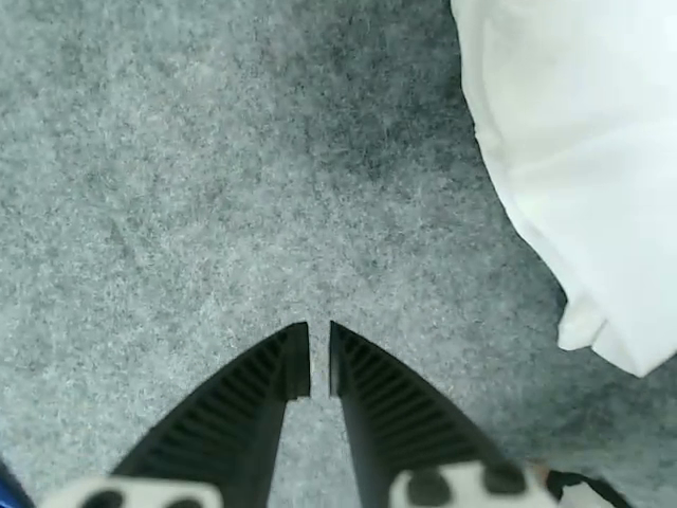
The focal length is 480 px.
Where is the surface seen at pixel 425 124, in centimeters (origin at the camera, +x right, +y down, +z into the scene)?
(2.9, -4.3, 15.7)

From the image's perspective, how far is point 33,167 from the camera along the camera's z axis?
167 mm

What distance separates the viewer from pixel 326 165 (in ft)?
0.530

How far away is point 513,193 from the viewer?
0.531ft

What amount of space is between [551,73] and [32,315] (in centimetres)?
20.6

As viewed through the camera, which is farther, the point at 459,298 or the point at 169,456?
the point at 459,298

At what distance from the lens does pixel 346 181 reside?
163mm

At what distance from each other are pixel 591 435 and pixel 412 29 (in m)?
0.162

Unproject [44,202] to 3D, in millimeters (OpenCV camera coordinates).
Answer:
(-104, -19, 171)

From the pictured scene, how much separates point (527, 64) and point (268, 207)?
0.312 feet

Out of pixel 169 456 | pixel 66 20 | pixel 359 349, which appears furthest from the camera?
pixel 66 20

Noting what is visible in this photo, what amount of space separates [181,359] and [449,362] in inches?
4.08

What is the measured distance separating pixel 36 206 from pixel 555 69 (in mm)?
182

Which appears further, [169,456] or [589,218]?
[589,218]

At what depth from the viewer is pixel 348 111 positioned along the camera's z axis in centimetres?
15.6

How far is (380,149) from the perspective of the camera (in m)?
0.159

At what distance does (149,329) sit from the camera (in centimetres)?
18.6

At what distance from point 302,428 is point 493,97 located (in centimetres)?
14.2

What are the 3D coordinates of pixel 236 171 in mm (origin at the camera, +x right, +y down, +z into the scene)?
(-34, -28, 163)

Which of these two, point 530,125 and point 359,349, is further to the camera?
point 530,125

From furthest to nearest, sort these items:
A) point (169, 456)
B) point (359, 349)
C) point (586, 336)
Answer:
point (586, 336) > point (359, 349) > point (169, 456)

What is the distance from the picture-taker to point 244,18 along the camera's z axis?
149 mm

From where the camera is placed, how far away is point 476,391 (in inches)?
7.13
